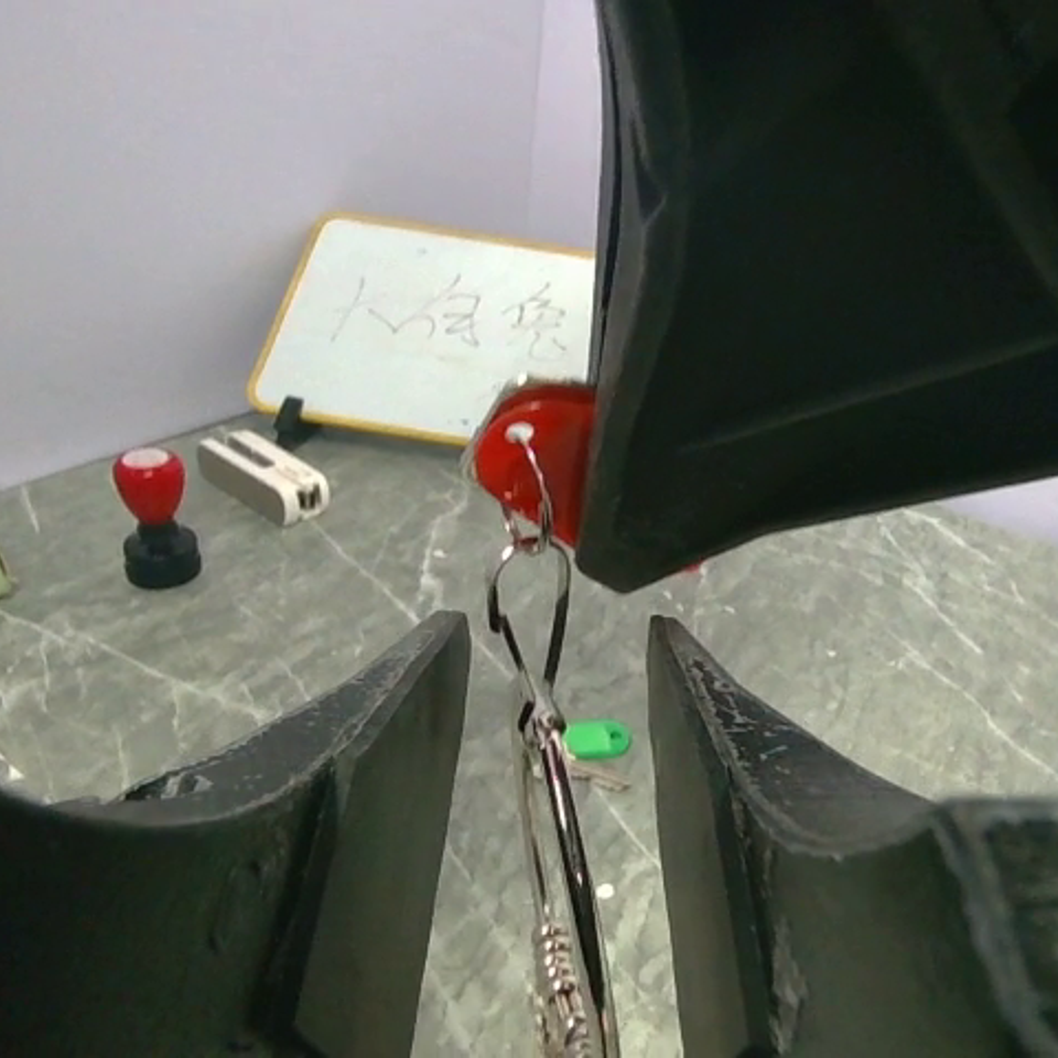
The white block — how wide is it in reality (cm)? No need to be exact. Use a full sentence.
Measured across, the white block comes to 4 centimetres.
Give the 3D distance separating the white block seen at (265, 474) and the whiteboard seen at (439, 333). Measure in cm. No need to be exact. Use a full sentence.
distance from the white block to the whiteboard is roughly 20 centimetres
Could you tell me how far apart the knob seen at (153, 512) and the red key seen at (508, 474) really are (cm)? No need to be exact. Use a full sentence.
The Euclidean distance from the knob to the red key measures 42 centimetres.
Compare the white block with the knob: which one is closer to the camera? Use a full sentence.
Comparing the white block with the knob, the nearer to the camera is the knob.
